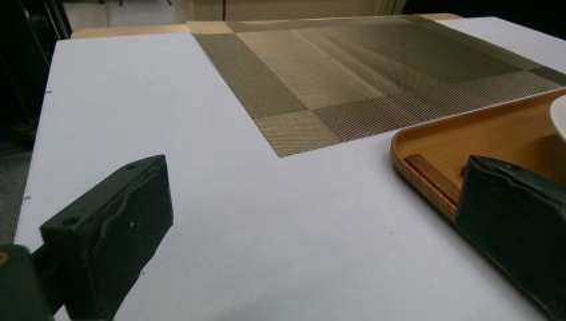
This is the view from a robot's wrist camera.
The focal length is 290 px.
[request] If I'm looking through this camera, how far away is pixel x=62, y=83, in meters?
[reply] 0.259 m
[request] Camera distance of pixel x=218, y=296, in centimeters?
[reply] 13.5 cm
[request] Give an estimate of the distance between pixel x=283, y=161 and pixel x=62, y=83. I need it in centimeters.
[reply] 21.8 cm
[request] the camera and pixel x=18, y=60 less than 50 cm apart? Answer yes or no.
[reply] no
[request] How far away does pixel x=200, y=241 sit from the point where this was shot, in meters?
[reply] 0.155 m
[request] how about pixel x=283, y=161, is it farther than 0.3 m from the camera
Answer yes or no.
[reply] no
